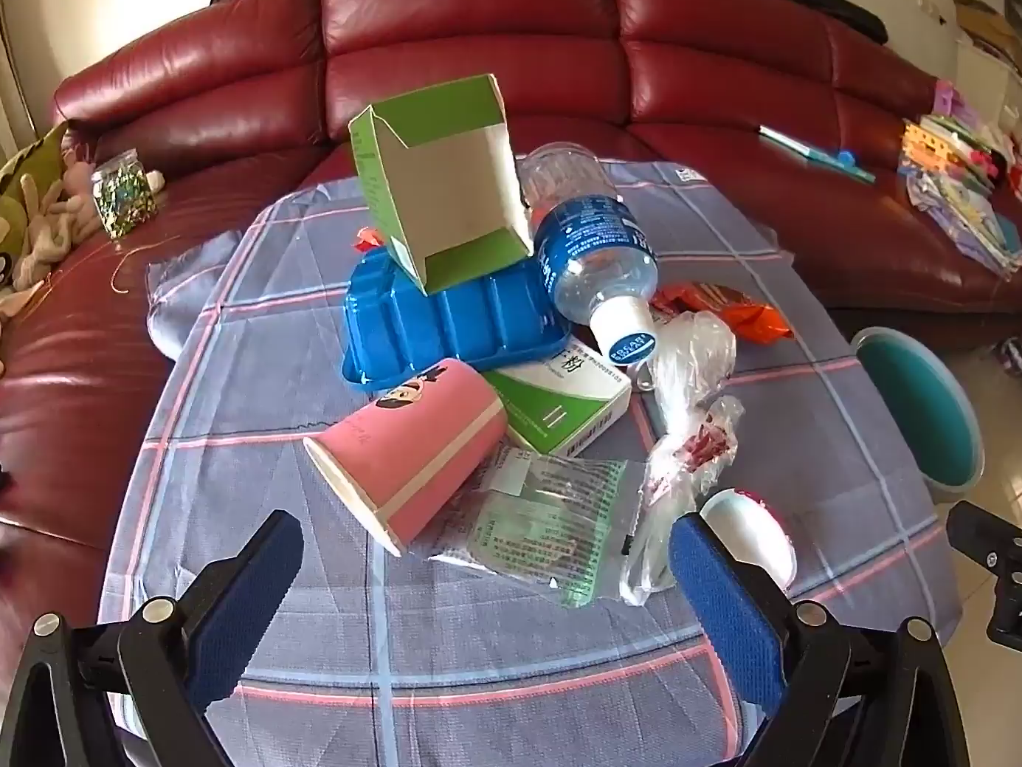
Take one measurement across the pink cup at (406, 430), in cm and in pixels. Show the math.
Real size ≈ 5.8 cm
Opposite edges: (381, 396), (452, 494)
Size in the image = √((452 − 381)² + (494 − 396)²) = 121 px
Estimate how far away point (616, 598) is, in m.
0.200
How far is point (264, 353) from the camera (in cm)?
33.3
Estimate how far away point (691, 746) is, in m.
0.150
